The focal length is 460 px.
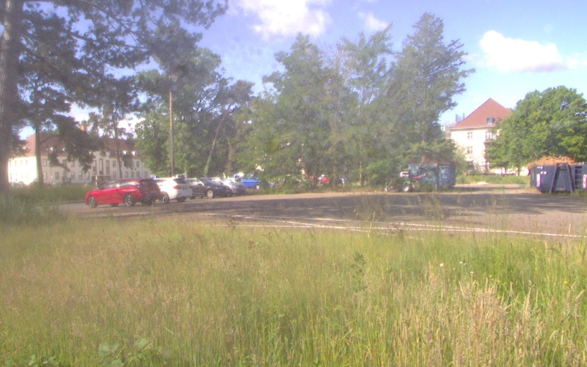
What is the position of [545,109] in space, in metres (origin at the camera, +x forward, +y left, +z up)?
(71.66, -36.05, 10.29)

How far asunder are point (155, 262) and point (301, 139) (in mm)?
23629

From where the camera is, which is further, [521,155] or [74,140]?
[521,155]

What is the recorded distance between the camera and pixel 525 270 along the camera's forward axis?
5.15 meters

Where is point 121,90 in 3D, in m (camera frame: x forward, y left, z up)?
(17.05, 6.64, 3.46)

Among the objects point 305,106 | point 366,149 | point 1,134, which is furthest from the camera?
point 305,106

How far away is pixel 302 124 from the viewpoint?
116ft

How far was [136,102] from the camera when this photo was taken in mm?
18037

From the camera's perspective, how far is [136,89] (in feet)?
56.5

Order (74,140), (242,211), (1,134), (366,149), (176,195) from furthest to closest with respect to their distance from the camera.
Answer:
(74,140), (366,149), (176,195), (242,211), (1,134)

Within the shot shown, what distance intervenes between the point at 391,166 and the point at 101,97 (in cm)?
1802

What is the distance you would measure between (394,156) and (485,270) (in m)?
25.6

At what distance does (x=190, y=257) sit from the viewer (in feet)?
18.7

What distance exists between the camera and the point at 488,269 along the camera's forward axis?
180 inches

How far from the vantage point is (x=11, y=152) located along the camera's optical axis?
13.0 metres

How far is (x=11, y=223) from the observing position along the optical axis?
9935mm

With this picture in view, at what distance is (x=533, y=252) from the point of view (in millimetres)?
5786

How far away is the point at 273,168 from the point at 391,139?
8.52 m

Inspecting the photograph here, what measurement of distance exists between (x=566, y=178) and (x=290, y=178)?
51.3ft

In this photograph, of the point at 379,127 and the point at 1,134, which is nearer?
the point at 1,134

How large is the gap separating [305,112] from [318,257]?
28682 millimetres

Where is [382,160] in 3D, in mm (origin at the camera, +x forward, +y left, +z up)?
(28886, -5299, 1315)

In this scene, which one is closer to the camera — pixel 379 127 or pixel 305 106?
pixel 379 127
